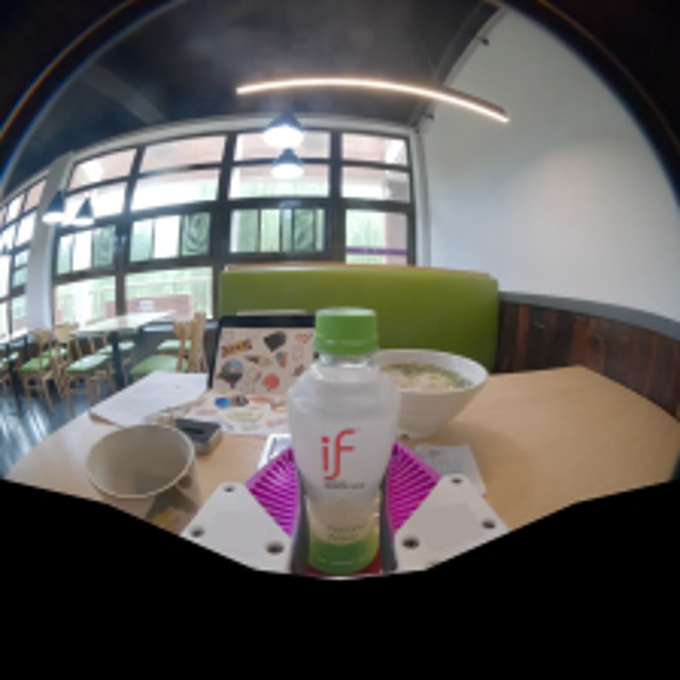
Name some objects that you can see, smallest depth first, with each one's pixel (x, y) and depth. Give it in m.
small black device: [204, 435], 0.311 m
white paper: [159, 393], 0.466 m
green bench: [417, 308], 1.119 m
pendant lamp: [283, 132], 1.451 m
wooden chair: [189, 359], 1.848 m
pendant lamp: [286, 165], 1.993 m

